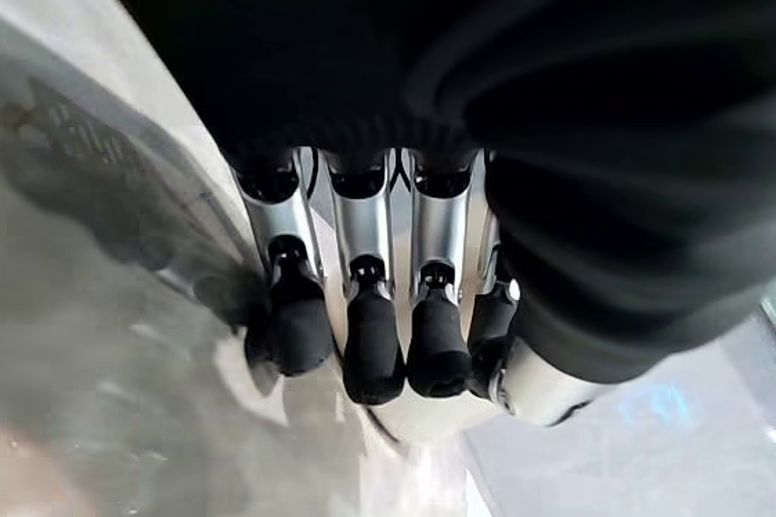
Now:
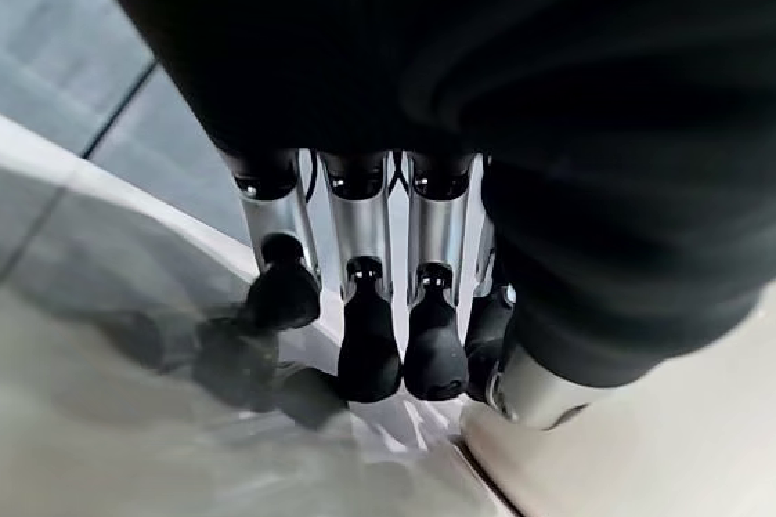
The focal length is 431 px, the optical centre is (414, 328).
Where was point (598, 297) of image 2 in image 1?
on the gripper
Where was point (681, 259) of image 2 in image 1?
on the gripper
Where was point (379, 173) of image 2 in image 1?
on the gripper
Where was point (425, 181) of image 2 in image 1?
on the gripper
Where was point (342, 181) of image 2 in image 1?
on the gripper
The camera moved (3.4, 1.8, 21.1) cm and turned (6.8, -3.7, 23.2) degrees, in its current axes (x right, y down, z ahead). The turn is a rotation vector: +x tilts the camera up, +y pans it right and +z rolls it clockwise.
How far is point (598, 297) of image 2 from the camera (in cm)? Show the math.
In image 1: it moves with the camera, so can't triangulate
Depth by eye ≈ 7.0 cm
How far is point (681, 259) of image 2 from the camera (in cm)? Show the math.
In image 1: it moves with the camera, so can't triangulate
Depth by eye ≈ 5.9 cm
